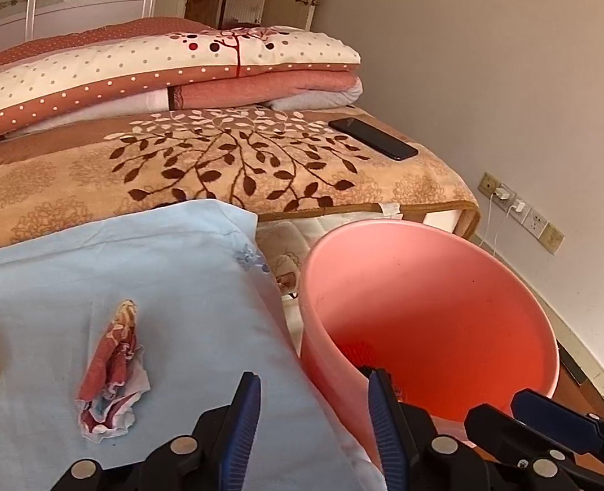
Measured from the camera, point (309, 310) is 0.21 m away.
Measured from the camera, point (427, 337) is 0.37 m away.
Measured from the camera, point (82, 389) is 0.15 m away.
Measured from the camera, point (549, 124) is 0.98 m away.
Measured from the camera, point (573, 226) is 0.95 m away.
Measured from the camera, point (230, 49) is 0.50 m away.
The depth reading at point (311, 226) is 0.47 m.
